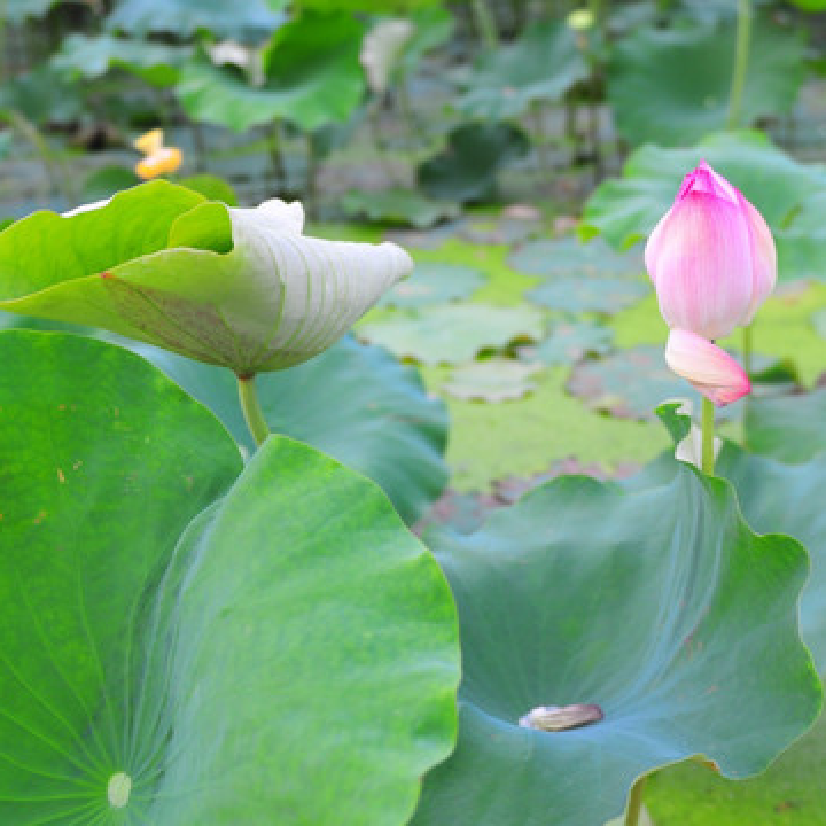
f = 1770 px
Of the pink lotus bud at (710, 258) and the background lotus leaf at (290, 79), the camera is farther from the background lotus leaf.
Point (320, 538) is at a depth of 3.7 feet.
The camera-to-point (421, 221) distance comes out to 11.3 feet.
